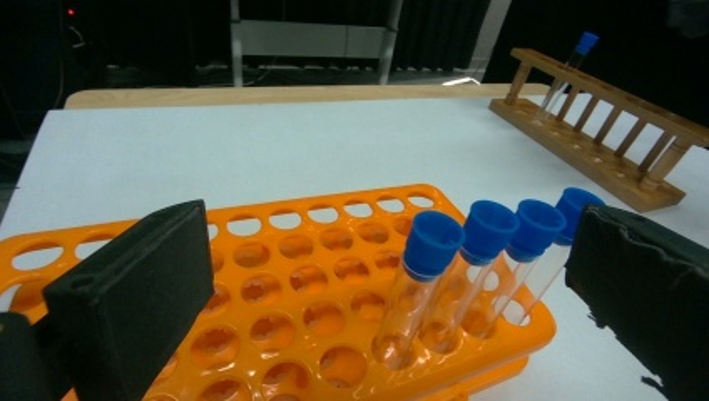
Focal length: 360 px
Q: Estimate the distance that separates the surface at 443,69 and the surface at 515,314.
A: 109.0 inches.
Q: Are the camera and the surface at 333,126 separated by more than 10 inches? Answer yes or no.
A: Yes.
Q: Would you say the surface at 497,74 is behind the surface at 61,268, depth-wise, from the camera's view? Answer yes or no.
A: Yes.
